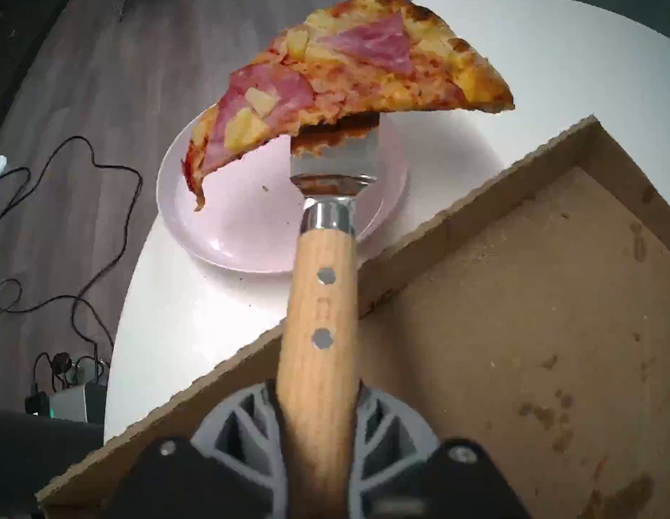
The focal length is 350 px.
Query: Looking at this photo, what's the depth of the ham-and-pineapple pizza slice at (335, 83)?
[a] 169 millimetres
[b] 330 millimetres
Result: a
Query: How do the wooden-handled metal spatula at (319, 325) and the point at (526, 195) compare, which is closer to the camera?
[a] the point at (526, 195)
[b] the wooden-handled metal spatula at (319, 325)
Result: b
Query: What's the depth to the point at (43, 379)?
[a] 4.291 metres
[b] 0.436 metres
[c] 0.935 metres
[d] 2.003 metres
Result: c
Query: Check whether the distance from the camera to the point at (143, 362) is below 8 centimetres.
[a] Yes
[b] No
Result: b
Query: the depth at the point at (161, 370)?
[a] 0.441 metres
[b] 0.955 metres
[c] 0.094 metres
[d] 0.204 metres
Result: d
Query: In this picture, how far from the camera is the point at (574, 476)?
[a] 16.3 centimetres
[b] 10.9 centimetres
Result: a
